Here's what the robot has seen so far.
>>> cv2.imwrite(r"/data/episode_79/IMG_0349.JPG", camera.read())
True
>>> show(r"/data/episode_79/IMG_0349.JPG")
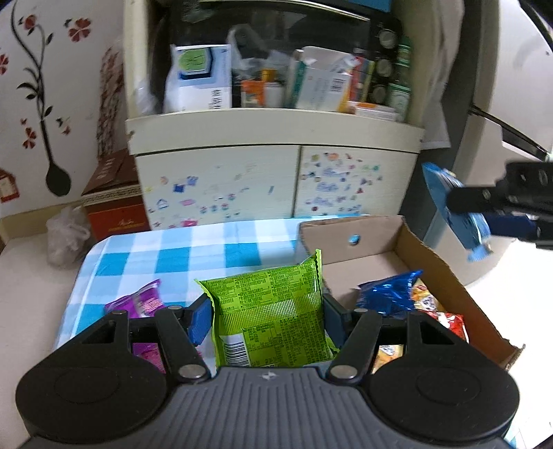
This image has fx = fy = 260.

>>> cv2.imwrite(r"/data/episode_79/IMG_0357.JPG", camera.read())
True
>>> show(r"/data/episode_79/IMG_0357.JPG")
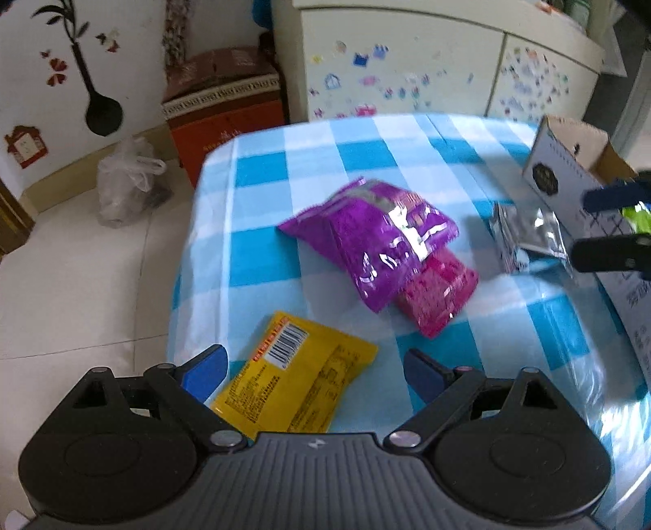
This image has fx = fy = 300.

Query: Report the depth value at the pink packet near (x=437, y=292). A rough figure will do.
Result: 19 cm
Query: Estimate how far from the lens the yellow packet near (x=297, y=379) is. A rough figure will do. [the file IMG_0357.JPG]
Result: 16 cm
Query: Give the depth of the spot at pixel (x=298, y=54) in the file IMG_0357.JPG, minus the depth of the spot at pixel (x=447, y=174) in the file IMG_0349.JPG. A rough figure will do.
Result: 12 cm
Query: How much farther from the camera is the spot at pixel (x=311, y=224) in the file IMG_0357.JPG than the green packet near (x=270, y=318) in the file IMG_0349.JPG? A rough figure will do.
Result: 8 cm
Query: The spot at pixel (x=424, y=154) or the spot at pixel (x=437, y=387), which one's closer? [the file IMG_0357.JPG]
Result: The spot at pixel (x=437, y=387)
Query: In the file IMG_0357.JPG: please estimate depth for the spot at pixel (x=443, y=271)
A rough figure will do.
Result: 19 cm
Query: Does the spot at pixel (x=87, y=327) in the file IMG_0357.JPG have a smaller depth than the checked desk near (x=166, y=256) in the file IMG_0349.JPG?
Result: No
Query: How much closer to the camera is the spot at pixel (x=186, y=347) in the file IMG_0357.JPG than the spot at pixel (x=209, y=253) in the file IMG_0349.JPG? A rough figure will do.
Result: 20 cm
